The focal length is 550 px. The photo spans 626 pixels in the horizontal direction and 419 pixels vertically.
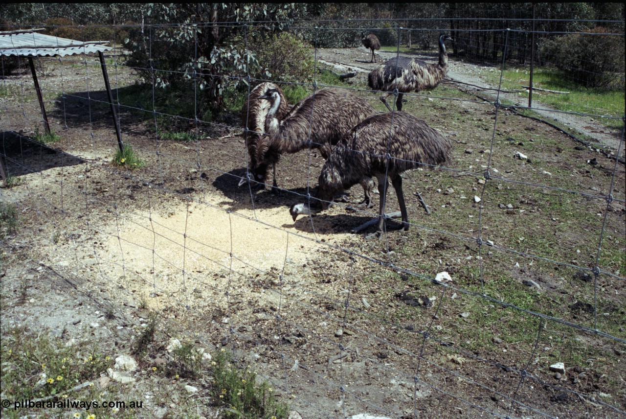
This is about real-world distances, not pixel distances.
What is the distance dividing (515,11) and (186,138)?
12.9 meters

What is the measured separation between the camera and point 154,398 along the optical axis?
12.2 ft

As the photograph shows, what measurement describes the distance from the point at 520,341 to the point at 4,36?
28.7ft

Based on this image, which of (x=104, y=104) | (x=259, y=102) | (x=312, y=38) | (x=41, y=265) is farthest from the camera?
(x=312, y=38)

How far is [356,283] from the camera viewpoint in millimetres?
5508

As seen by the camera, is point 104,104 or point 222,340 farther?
point 104,104

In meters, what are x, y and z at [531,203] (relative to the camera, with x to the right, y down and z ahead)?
(2.88, -0.08, 7.29)

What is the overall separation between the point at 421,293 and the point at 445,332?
0.65m

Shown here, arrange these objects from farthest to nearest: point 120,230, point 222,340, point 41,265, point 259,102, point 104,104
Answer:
point 104,104 > point 259,102 > point 120,230 > point 41,265 > point 222,340

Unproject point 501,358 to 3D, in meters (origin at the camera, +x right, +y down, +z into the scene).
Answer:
(1.49, 1.18, 4.38)

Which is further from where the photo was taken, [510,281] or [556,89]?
[556,89]

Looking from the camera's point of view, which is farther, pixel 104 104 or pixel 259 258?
pixel 104 104

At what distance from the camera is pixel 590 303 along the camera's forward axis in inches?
202

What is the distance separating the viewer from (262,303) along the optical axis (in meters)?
5.12

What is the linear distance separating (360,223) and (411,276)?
57.0 inches

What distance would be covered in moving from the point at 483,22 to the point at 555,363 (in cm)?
1694

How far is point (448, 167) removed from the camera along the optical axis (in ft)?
24.9

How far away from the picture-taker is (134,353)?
415 cm

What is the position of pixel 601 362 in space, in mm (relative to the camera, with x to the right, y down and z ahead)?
(2254, 1195, 4324)

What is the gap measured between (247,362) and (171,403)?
2.33 feet

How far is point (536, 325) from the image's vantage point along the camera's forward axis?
4.84 meters

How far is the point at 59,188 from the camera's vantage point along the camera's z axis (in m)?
7.52

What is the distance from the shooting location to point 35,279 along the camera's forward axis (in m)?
5.09
